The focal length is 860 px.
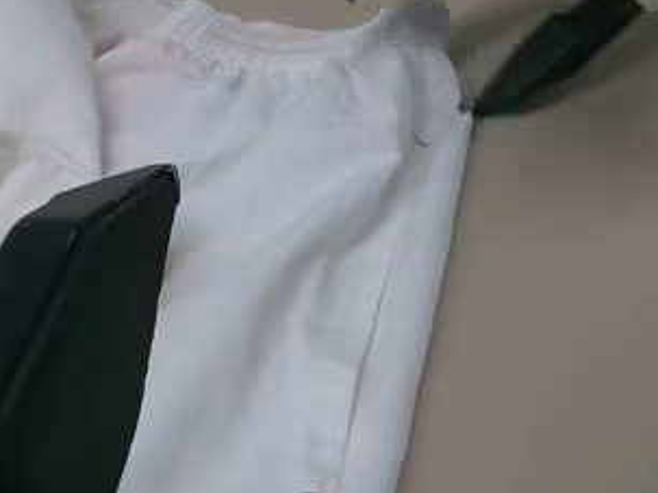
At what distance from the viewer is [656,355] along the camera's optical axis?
233mm

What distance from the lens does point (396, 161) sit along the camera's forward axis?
28.8 centimetres

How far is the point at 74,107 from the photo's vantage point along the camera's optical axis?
32.3 cm

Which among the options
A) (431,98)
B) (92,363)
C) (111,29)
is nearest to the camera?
(92,363)

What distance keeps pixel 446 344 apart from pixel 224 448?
6.8cm

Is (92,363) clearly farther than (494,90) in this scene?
No

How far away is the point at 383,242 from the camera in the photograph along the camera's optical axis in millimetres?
271

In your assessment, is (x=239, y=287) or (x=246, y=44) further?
(x=246, y=44)

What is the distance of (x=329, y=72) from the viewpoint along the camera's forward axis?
31.7 cm

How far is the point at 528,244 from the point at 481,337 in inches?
1.46

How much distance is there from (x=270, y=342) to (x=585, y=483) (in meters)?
0.10

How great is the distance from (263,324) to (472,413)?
68 mm

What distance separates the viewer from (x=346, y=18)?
0.37 metres

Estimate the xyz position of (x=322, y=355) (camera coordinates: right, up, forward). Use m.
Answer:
(-0.002, -0.031, 0.252)

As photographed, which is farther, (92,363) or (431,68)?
(431,68)

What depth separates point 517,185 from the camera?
0.930ft

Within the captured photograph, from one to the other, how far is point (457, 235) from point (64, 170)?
0.470 feet

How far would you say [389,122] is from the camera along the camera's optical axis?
0.30m

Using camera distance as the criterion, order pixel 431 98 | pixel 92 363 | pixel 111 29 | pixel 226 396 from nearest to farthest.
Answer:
pixel 92 363 < pixel 226 396 < pixel 431 98 < pixel 111 29

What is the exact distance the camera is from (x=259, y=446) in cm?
23.9

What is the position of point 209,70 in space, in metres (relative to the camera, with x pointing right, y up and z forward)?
(-0.047, 0.069, 0.330)

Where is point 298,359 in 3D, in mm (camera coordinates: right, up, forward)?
(-9, -32, 253)

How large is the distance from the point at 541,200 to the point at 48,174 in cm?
17.3
